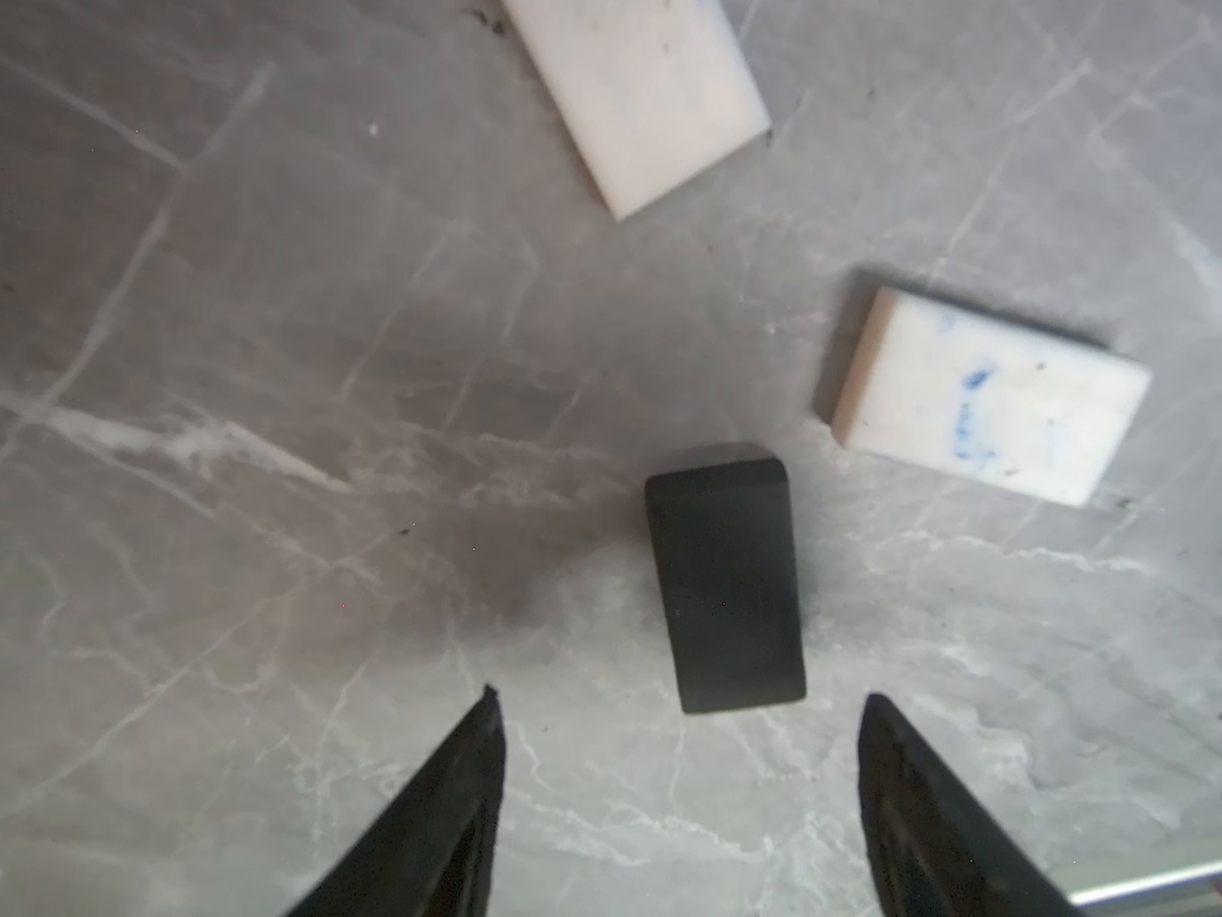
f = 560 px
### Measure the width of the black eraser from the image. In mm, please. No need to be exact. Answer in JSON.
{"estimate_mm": 24}

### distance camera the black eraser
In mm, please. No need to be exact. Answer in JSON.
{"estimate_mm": 98}

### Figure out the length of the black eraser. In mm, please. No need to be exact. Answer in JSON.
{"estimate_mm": 46}

